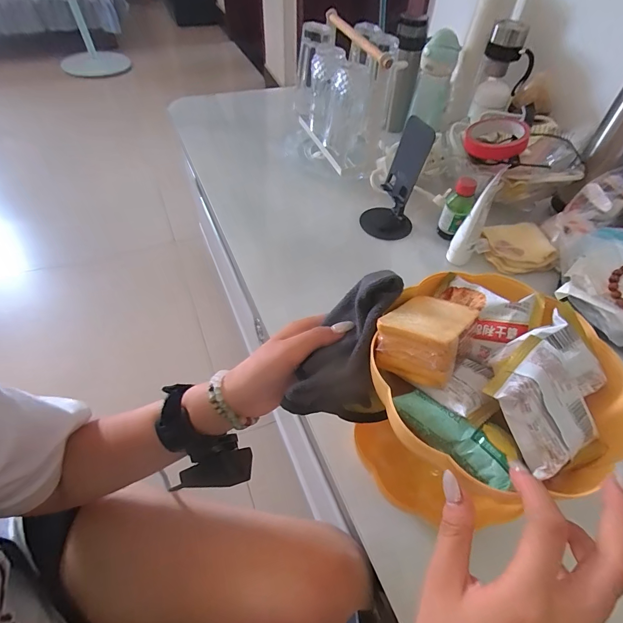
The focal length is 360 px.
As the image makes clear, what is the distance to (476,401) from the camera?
241 mm

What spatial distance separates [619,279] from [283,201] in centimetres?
91.5

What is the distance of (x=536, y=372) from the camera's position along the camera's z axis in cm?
22.2

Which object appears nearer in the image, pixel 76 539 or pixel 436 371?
pixel 436 371

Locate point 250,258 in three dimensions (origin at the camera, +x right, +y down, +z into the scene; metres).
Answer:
(-0.215, -0.183, 1.335)

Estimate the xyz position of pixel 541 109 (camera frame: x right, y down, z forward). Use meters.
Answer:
(0.460, -0.396, 0.737)

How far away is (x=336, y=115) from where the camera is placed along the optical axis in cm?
71.0

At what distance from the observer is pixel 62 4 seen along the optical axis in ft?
6.94

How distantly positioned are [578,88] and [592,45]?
54.2 cm

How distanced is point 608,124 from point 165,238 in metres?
1.35

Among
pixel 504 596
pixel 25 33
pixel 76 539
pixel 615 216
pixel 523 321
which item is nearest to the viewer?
pixel 504 596

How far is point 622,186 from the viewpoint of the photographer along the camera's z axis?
52.6 centimetres

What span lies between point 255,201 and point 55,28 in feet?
6.33

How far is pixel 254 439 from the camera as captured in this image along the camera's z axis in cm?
90.0

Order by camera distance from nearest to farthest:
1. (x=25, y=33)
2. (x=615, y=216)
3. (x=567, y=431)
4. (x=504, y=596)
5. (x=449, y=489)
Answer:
(x=504, y=596) < (x=449, y=489) < (x=567, y=431) < (x=615, y=216) < (x=25, y=33)

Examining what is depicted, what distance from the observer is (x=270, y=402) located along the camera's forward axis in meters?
0.31

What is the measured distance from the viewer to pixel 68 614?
35.2 centimetres

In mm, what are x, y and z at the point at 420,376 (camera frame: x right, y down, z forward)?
(77, 47, 247)

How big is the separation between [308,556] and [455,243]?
0.47m

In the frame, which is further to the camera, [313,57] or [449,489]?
[313,57]

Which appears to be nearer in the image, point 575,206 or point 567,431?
point 567,431

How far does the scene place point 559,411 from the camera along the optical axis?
0.22m

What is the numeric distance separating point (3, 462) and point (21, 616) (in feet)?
0.56
